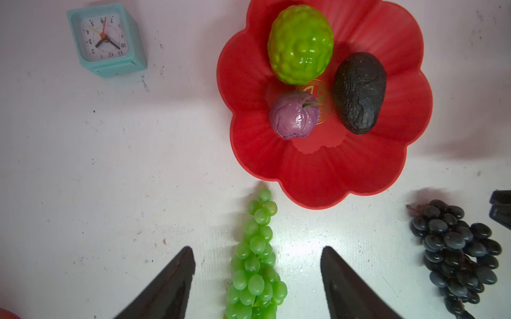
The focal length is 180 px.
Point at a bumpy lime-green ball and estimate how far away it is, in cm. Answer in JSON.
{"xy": [300, 42], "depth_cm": 18.4}
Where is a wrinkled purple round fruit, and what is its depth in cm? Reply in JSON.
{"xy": [295, 110], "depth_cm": 19.6}
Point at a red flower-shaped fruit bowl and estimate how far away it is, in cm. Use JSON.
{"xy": [334, 163], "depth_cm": 24.6}
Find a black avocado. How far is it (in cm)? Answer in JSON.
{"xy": [359, 89], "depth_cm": 20.5}
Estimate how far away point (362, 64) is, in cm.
20.3
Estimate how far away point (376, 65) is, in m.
0.204
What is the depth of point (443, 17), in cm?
26.4
